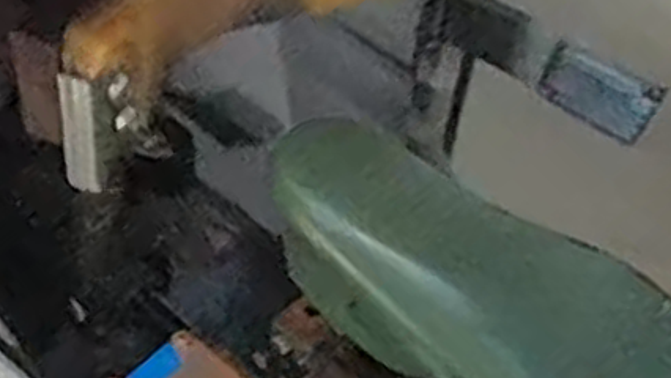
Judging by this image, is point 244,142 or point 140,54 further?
point 244,142

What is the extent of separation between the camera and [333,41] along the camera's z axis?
72.1 cm

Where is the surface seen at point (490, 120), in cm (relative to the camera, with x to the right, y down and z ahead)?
(17.3, -7.7, 120.9)

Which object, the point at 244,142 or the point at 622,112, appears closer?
the point at 622,112

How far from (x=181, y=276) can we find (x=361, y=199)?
47.5cm

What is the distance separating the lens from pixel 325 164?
0.465 meters

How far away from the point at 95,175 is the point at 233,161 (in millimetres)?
476

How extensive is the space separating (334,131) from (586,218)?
2.622 ft

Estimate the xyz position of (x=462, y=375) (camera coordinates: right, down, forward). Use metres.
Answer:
(0.051, 0.076, 0.428)

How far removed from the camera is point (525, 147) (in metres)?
1.220

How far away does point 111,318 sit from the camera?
2.275 ft

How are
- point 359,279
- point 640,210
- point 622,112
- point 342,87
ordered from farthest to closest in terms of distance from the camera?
point 640,210 > point 342,87 > point 622,112 > point 359,279

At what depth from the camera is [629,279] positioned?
1.411ft

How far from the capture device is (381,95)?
0.719 meters

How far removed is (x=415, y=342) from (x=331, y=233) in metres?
0.058

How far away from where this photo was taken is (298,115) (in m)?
0.796

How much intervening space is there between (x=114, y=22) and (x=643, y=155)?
861 millimetres

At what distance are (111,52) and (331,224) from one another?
0.123 meters

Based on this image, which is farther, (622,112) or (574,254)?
(622,112)

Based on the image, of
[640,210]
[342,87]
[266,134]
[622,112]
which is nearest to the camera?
[622,112]

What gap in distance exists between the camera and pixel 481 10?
59.8 centimetres

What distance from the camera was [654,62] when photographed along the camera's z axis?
1101mm

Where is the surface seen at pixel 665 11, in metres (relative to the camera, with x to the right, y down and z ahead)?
(0.319, -0.172, 1.067)
